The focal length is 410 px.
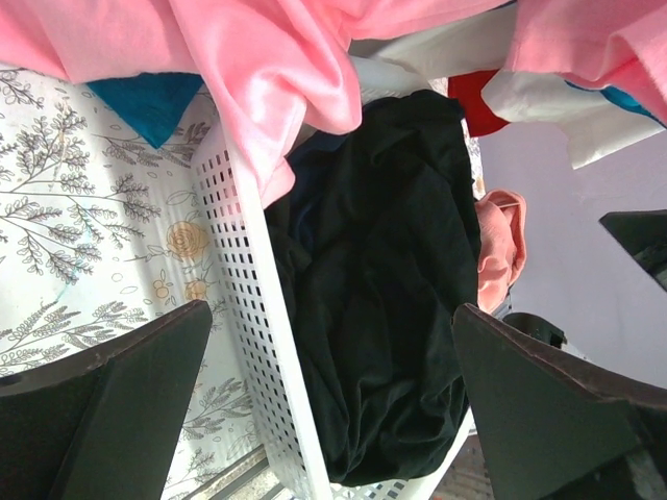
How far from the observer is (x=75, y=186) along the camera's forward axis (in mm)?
245

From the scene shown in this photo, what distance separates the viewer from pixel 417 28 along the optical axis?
23.3 cm

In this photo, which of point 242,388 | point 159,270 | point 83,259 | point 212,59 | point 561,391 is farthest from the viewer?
point 242,388

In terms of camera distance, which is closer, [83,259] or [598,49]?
[598,49]

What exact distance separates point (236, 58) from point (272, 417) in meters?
0.230

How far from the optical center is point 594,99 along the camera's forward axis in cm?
29.0

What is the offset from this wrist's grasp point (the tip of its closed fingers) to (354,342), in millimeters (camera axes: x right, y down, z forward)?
(17, 44, 144)

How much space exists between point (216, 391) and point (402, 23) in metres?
0.282

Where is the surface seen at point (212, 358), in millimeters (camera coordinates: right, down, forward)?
(-95, 78, 307)

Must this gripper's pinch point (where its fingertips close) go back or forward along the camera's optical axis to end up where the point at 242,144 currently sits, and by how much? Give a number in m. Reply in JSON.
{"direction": "forward", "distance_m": 0.053}

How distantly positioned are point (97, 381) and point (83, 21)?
209 millimetres

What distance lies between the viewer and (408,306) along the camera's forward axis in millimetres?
312

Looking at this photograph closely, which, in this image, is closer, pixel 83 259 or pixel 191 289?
pixel 83 259

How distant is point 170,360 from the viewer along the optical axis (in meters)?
0.114

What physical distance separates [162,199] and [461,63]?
27.7cm

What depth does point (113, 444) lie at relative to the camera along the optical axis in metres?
0.086

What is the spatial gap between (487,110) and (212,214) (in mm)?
255

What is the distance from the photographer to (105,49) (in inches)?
8.31

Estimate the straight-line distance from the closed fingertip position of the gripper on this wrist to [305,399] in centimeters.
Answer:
10.9

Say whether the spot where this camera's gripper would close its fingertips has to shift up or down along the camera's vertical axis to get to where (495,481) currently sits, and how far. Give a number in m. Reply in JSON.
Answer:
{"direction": "down", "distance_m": 0.043}

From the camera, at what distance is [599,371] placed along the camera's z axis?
83mm

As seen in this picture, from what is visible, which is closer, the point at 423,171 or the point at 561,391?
the point at 561,391

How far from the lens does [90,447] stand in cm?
7.8

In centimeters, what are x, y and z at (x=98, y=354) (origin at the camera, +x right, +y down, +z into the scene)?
(-5.3, 2.2, 9.0)

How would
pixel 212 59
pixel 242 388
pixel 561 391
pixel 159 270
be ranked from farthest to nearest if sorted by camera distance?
pixel 242 388 > pixel 159 270 > pixel 212 59 > pixel 561 391

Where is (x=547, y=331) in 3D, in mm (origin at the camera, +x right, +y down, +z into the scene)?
(272, 98, 518)

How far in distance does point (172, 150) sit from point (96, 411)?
25.1 cm
